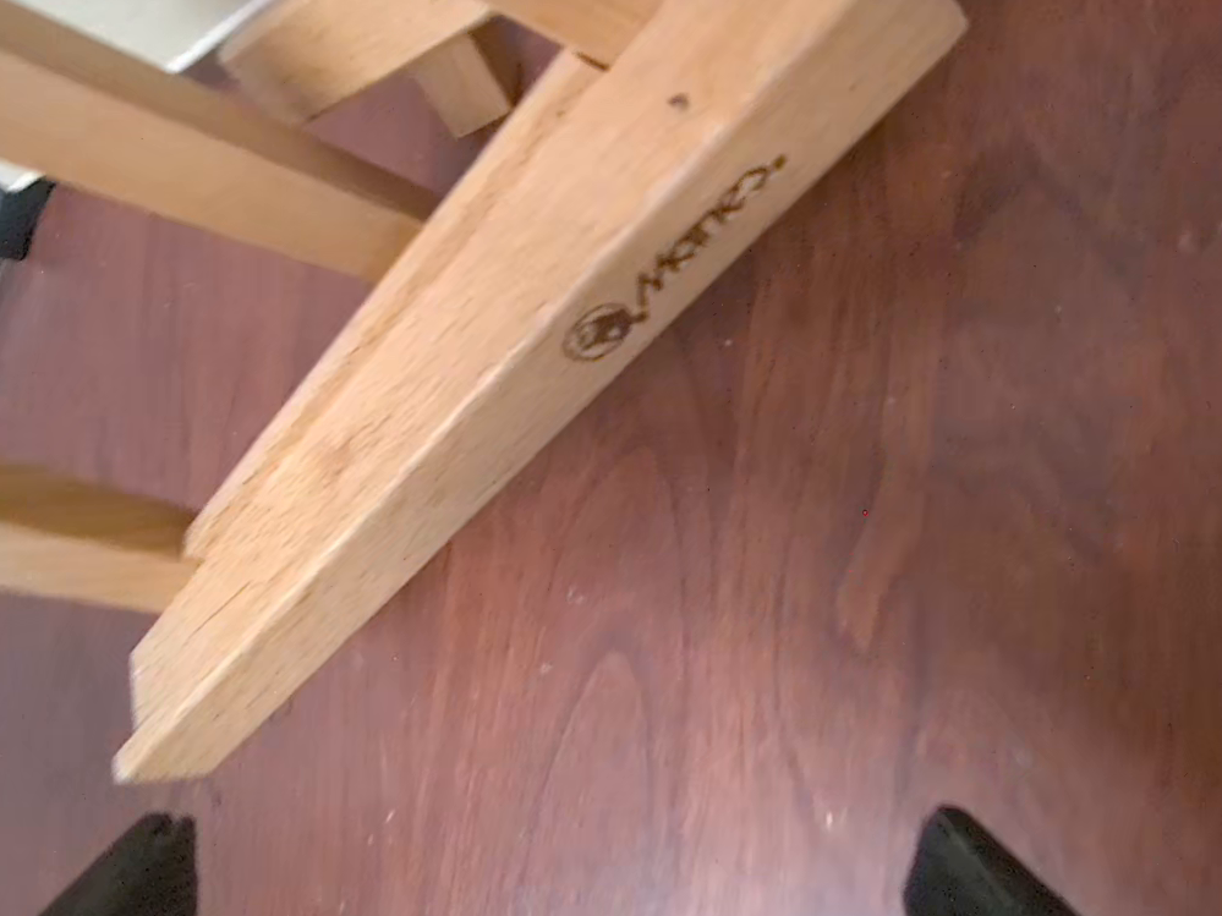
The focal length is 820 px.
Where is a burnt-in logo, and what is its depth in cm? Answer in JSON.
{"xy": [598, 332], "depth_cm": 11.9}
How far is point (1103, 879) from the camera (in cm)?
10.9
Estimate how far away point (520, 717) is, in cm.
17.1
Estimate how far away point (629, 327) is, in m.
0.119
